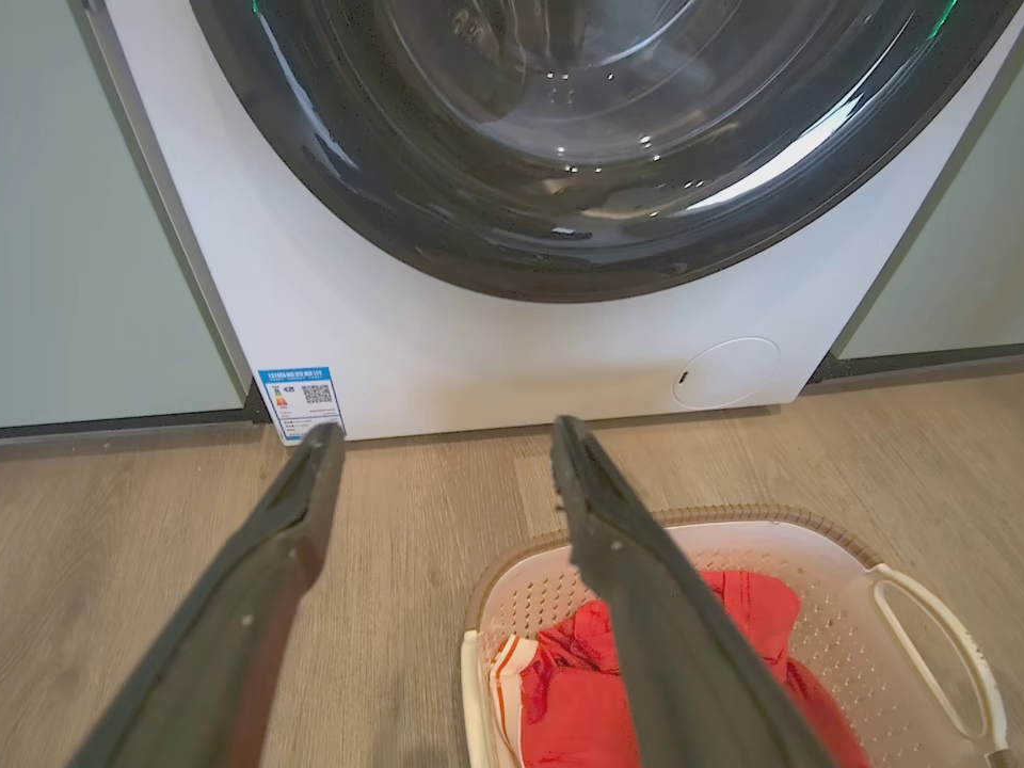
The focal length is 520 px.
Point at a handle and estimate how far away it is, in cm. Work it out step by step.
Location: (889, 577)
Edges: (919, 671), (972, 637)
Size in pixels = sqrt((972 - 919)^2 + (671 - 637)^2) = 63 px
Physical size: about 3.8 cm
Distance = focal length * physical size / size in pixels = 520 * 3.8 / 63 = 31.4 cm
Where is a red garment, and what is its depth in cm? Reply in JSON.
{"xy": [576, 732], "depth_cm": 35.5}
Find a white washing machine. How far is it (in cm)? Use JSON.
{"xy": [553, 206], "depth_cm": 37.4}
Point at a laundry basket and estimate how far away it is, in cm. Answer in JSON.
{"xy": [917, 729], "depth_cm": 30.6}
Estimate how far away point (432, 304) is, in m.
0.450
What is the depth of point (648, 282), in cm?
40.5
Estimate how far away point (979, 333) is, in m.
0.587
